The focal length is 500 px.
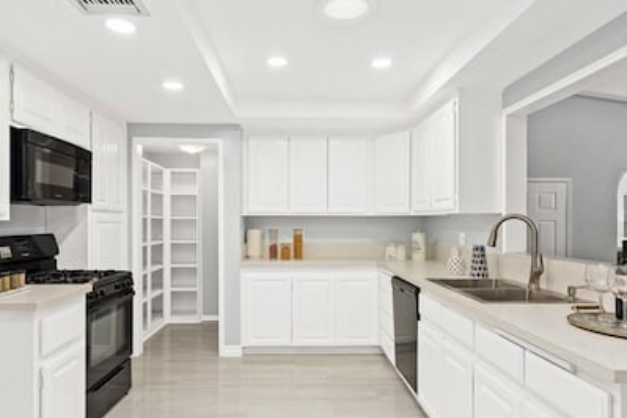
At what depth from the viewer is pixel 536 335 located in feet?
5.46

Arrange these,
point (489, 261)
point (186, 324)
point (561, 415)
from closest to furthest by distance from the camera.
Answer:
point (561, 415) → point (489, 261) → point (186, 324)

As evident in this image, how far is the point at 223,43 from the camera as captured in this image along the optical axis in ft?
10.2

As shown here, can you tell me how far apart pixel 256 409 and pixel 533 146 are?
3.33 m

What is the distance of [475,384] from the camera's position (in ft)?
7.30

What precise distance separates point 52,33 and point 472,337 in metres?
2.49

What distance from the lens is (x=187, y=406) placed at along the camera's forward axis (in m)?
3.33

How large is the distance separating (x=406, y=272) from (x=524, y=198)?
981 millimetres

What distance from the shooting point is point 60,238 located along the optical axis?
3723mm

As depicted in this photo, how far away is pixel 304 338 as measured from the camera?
4.62 m

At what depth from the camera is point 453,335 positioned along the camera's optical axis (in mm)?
2558

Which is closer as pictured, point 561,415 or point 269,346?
point 561,415

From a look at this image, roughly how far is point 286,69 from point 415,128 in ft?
5.29

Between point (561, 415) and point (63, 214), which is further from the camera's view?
point (63, 214)

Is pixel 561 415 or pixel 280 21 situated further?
pixel 280 21

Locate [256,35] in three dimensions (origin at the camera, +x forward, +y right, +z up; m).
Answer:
(2.98, -0.33, 1.01)

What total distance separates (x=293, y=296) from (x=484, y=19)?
2859 mm

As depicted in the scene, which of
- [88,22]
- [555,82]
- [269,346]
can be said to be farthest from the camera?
[269,346]

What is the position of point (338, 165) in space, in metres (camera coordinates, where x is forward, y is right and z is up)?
(5.05, 0.25, 0.42)

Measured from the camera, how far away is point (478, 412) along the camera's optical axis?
2171mm

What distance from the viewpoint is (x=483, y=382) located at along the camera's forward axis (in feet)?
7.01

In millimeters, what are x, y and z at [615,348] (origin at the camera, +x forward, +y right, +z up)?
(1480, 883, -409)

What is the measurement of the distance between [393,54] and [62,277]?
8.38 feet
